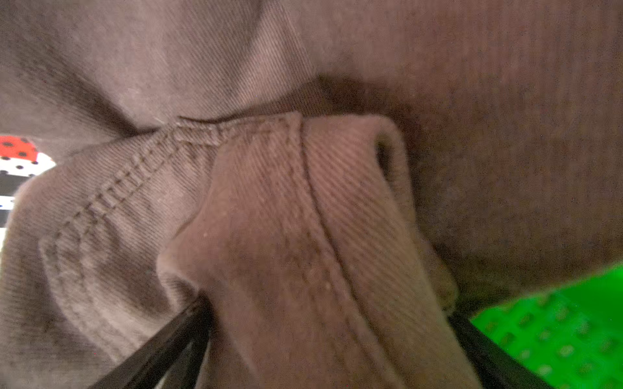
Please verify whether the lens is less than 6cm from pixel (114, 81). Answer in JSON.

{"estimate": false}

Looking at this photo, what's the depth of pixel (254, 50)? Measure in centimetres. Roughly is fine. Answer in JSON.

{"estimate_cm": 9}

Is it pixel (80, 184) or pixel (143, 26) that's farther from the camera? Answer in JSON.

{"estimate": "pixel (80, 184)"}

